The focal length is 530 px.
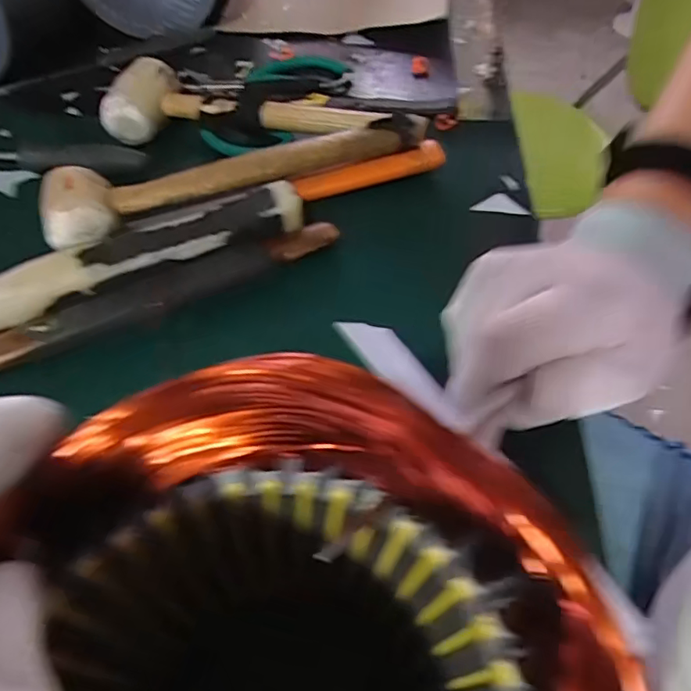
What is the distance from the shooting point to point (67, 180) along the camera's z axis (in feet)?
1.122

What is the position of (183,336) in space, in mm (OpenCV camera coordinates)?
(-103, -6, 336)

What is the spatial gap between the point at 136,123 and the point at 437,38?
12.66 inches

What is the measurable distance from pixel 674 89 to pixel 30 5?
1.874 feet

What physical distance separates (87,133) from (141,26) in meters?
0.200

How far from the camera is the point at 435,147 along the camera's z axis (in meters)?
0.402

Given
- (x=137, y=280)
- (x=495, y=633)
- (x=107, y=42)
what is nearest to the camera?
(x=495, y=633)

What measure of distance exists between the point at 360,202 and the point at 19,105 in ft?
1.185

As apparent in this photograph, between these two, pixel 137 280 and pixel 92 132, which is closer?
pixel 137 280

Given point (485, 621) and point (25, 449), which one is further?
point (485, 621)

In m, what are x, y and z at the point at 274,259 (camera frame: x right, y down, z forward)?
(-0.047, -0.057, 0.348)

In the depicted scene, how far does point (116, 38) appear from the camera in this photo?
22.28 inches

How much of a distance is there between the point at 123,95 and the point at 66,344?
0.714 ft

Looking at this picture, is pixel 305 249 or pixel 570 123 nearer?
pixel 305 249

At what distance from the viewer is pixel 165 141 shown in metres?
0.441

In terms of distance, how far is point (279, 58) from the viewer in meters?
0.533

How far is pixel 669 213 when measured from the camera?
0.244 m

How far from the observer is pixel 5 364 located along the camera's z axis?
0.312 metres

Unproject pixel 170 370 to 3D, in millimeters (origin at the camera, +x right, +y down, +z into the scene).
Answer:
(-113, 16, 341)

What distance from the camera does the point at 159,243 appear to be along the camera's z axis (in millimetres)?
338

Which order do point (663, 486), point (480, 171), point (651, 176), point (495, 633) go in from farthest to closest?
point (663, 486) > point (480, 171) > point (651, 176) > point (495, 633)

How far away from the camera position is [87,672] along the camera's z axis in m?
0.200

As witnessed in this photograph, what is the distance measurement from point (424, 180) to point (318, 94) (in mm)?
146
